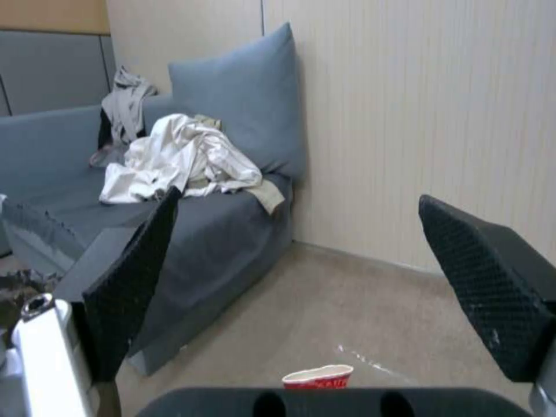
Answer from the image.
Seen from the camera, the point at x=249, y=135 lies at a depth of 109 centimeters.
The distance between the camera and the point at x=173, y=153 comes out to 102 centimeters.
From where the picture was taken, the point at x=25, y=18 is about 146 centimeters away.
The direct distance between the point at x=249, y=135 and the point at x=203, y=65 works out to 31 centimeters.
The point at x=471, y=45 lies at roughly 79 centimeters from the camera.
From the lens, the point at x=95, y=128 is about 162 centimeters away.
